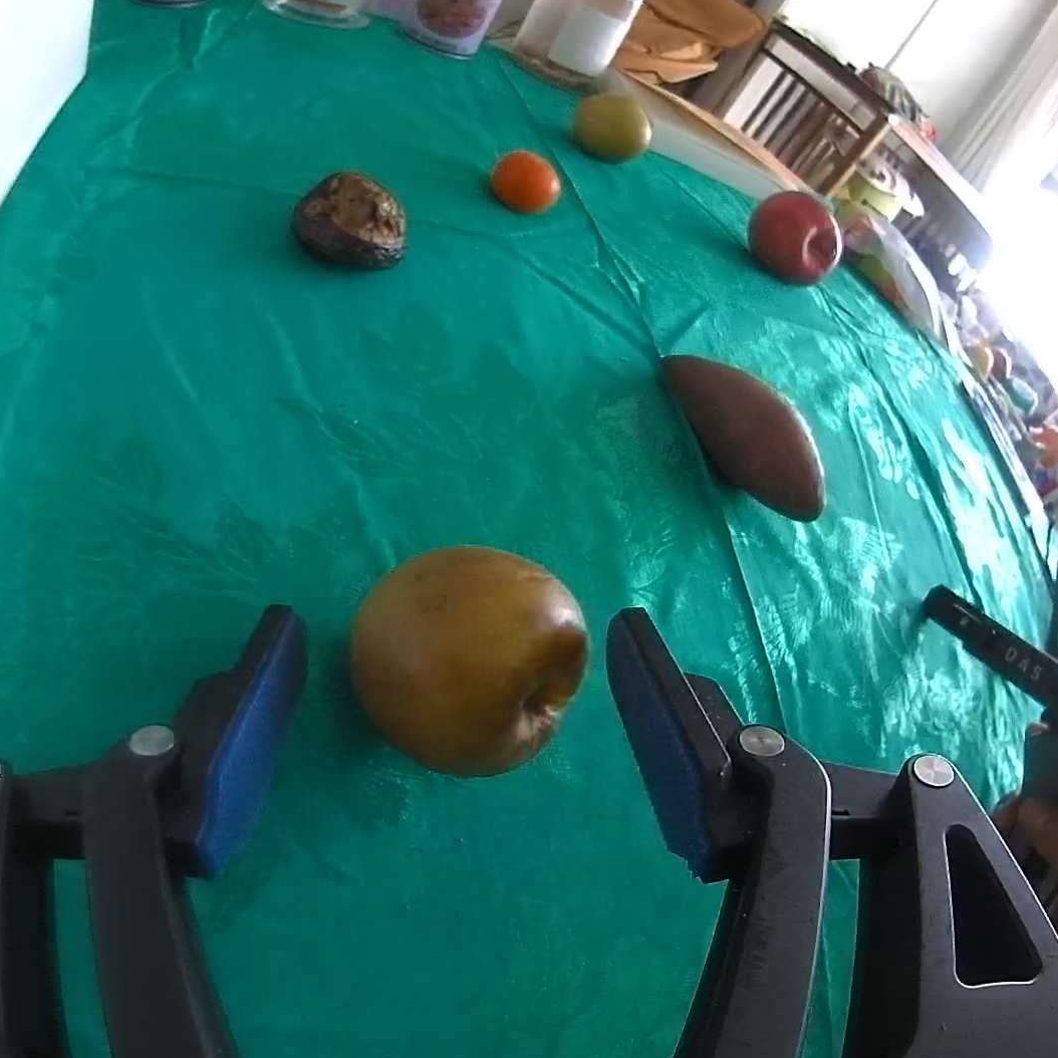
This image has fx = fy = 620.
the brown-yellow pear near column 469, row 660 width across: 4.5 centimeters
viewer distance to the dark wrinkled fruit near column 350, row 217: 20.1 centimeters
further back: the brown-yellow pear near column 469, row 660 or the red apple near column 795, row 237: the red apple
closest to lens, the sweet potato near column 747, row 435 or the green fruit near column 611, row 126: the sweet potato
